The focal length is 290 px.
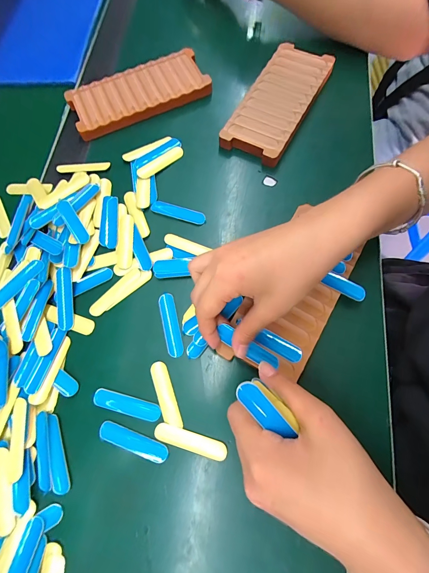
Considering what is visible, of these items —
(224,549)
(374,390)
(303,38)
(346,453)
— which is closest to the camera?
(346,453)

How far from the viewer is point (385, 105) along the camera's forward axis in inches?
23.40

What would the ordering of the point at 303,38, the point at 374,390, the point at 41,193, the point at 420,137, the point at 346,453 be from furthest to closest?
the point at 420,137 > the point at 303,38 > the point at 41,193 > the point at 374,390 > the point at 346,453

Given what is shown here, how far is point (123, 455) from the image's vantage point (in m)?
0.248

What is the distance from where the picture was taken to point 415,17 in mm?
320

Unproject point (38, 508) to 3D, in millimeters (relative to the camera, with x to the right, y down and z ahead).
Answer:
(-143, 181, 237)

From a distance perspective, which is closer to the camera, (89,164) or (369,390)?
(369,390)

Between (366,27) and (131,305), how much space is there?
42.6 cm

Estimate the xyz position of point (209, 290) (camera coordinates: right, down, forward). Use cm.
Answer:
(-0.3, 0.3, 21.6)

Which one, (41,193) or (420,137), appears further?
(420,137)

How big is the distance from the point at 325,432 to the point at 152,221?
256mm

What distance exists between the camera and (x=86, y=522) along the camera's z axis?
23.6 cm

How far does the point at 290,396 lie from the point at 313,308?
3.78 inches

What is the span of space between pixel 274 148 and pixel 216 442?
1.006 ft

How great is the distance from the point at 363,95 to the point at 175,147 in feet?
0.851

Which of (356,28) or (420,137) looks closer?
(356,28)

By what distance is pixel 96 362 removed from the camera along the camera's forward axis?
27.6 cm

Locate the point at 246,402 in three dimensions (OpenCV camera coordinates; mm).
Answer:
(20, 72, 180)

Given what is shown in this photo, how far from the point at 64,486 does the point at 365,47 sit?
0.582m

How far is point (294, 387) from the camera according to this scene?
0.679 ft

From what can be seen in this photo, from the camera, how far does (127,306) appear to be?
0.958ft

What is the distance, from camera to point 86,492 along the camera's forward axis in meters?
0.242

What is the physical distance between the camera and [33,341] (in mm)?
277
